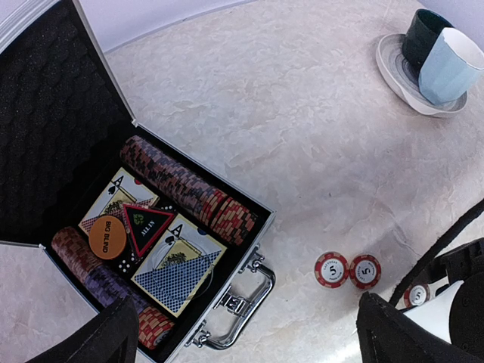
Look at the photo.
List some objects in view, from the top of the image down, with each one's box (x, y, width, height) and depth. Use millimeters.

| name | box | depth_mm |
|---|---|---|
| black poker case | [0, 0, 275, 362] | 214 |
| playing card deck | [0, 0, 274, 363] | 251 |
| dark green cup | [402, 9, 51, 63] | 295 |
| light blue cup | [419, 28, 65, 77] | 250 |
| gray ceramic plate | [376, 34, 91, 84] | 366 |
| black triangular all-in button | [123, 204, 52, 53] | 272 |
| orange big blind button | [89, 216, 37, 43] | 262 |
| red poker chip | [315, 252, 34, 37] | 272 |
| red poker chip | [349, 254, 33, 36] | 269 |
| red poker chip | [404, 284, 27, 24] | 255 |

